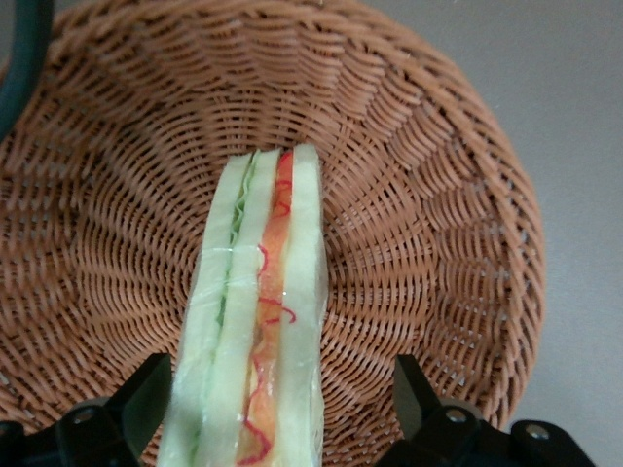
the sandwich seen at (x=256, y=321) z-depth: 13.8 centimetres.
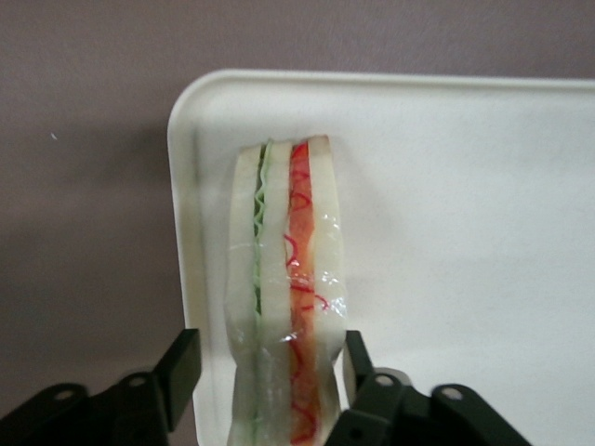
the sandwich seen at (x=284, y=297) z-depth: 14.0 centimetres.
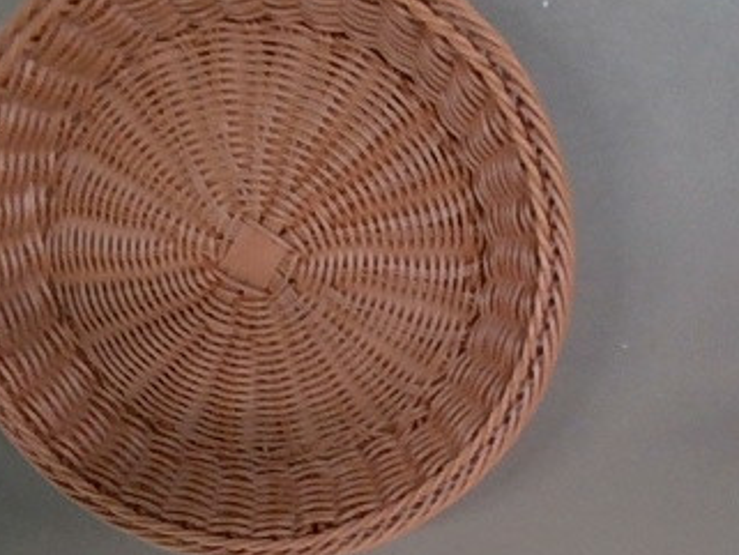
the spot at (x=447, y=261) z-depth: 44.0 centimetres.
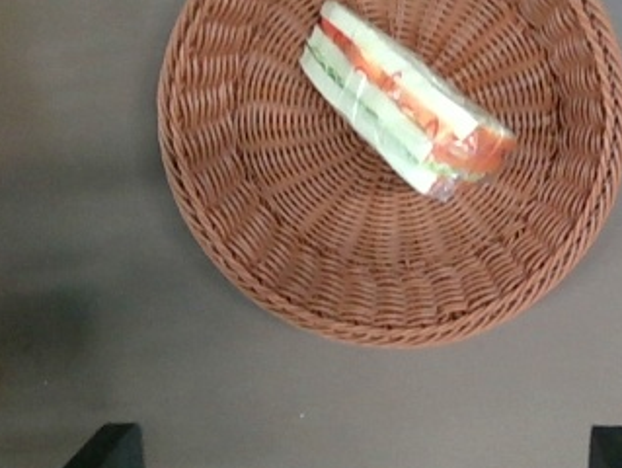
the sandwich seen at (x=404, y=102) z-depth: 41.4 centimetres.
